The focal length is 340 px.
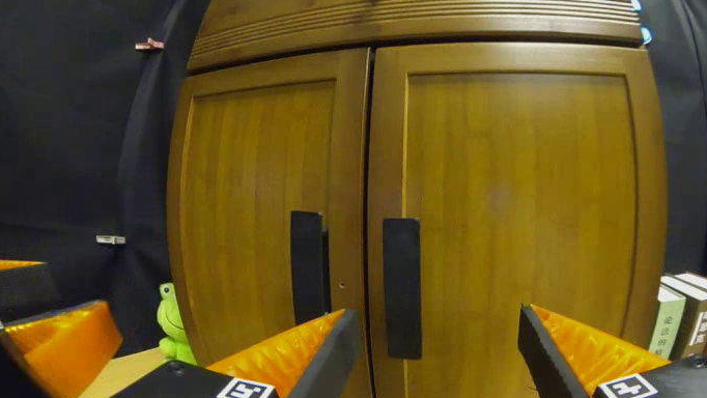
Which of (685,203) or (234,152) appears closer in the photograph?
(234,152)

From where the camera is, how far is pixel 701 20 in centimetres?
49.9

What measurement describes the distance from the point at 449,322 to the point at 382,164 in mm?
175

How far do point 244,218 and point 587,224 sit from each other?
1.106ft

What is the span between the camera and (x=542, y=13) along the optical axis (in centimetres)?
23.8

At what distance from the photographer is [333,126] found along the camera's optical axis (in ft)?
1.02

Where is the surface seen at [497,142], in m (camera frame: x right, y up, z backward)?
(0.120, 0.053, -0.257)

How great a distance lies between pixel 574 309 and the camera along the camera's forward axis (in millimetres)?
232

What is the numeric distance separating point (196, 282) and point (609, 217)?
462 millimetres

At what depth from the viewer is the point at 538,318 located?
0.12 metres

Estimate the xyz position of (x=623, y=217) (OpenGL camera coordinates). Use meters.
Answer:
(0.225, -0.026, -0.213)

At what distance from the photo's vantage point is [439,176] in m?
0.28

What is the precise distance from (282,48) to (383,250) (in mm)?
271

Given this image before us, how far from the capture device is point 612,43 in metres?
0.21

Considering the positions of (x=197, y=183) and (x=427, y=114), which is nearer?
(x=427, y=114)

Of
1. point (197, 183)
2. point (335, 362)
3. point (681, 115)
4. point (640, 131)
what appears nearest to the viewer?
point (335, 362)

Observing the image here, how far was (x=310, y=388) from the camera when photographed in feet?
0.31

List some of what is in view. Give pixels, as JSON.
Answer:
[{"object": "green frog toy", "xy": [173, 323]}]
